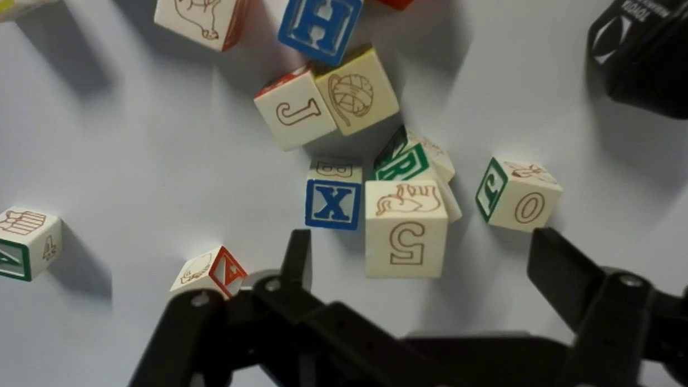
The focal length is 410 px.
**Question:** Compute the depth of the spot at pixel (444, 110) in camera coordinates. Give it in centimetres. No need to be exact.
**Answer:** 22 cm

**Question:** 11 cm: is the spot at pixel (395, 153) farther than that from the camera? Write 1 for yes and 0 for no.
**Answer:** 1

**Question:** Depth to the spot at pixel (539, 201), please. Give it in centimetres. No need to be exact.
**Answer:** 21 cm

